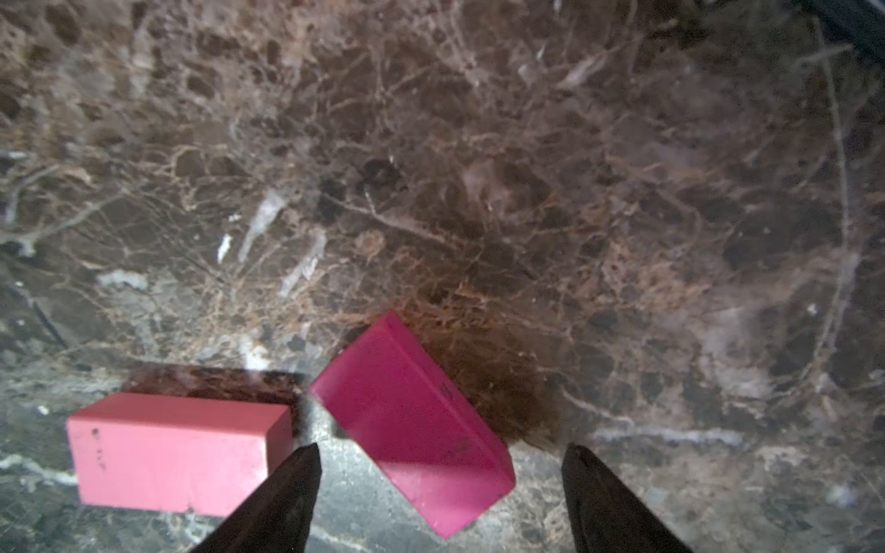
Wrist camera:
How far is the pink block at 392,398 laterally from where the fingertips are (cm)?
1.4 centimetres to the left
